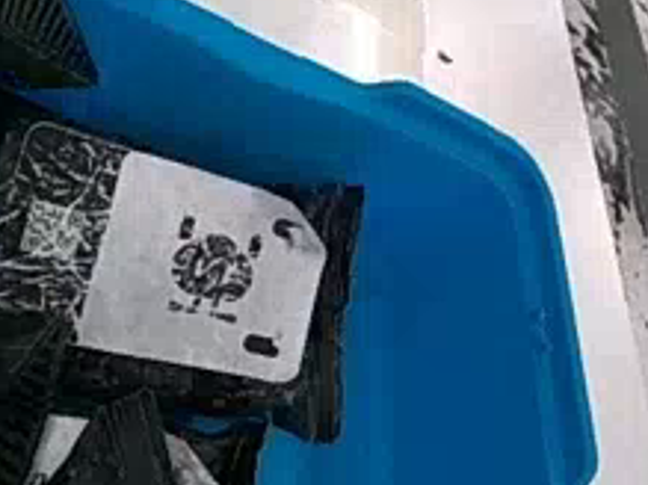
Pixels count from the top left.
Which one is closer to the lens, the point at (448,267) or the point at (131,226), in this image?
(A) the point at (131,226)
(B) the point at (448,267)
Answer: (A) the point at (131,226)
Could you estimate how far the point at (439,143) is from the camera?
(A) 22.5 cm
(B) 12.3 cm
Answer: (A) 22.5 cm
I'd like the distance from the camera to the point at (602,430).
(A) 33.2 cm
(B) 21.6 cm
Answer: (A) 33.2 cm
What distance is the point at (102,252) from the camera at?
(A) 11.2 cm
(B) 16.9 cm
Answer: (B) 16.9 cm
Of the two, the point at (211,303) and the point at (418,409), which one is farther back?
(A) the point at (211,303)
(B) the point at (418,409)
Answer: (B) the point at (418,409)
